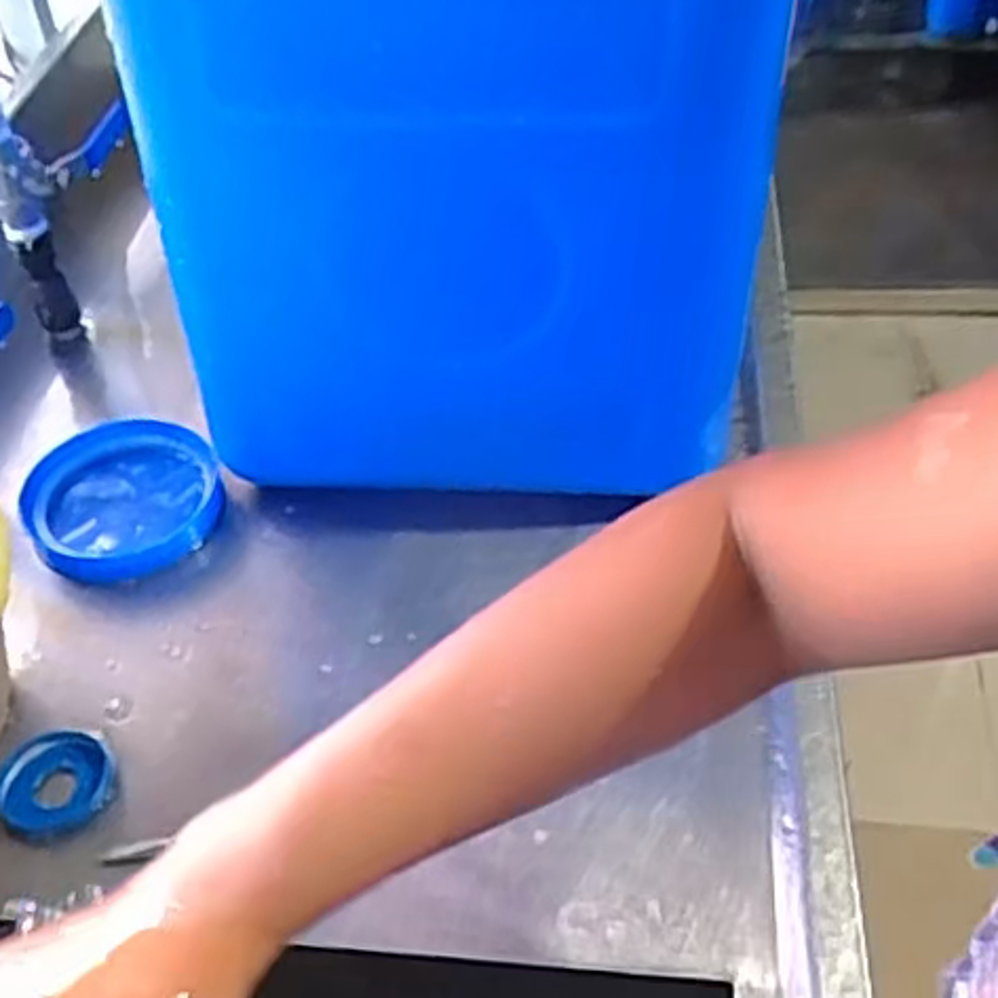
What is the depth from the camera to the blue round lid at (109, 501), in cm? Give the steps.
Edge pixels: (17, 501), (225, 501)
True size across the view ≈ 13.1 cm
Apparent size = 225 - 17 = 208 px
Focal length ≈ 1190 px
Distance = focal length · true size / apparent size = 1190 · 13.1 / 208 = 74.9 cm
